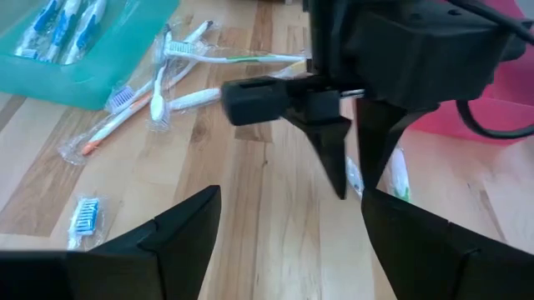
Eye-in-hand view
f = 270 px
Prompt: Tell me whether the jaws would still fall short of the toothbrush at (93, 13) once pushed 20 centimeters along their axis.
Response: Yep.

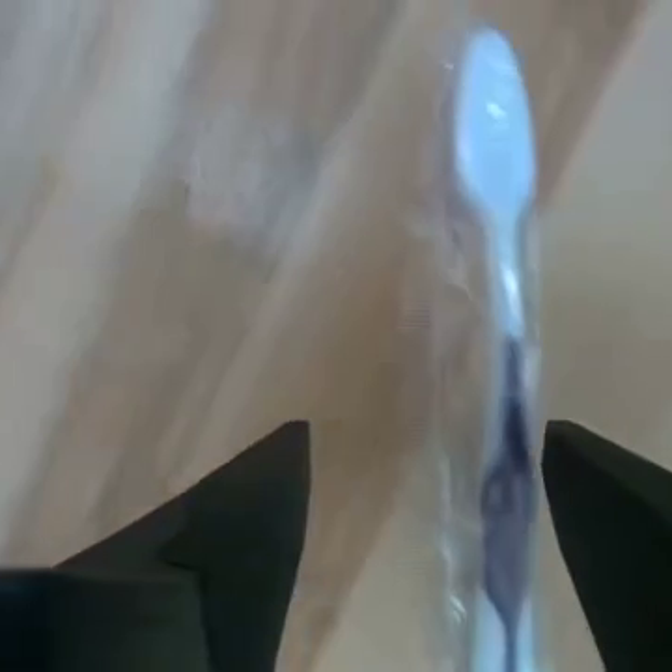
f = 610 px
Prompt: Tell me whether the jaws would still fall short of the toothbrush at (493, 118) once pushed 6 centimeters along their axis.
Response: Nope.

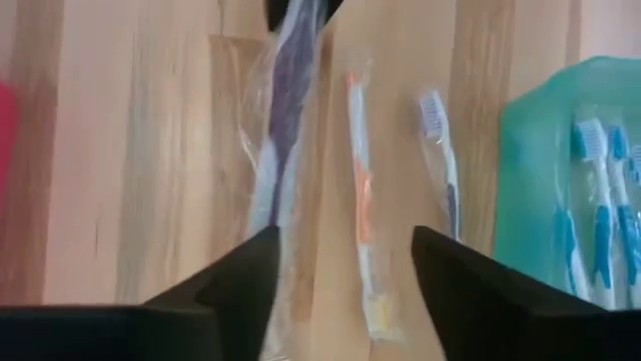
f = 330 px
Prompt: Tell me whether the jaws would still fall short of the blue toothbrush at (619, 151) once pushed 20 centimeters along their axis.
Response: Nope.

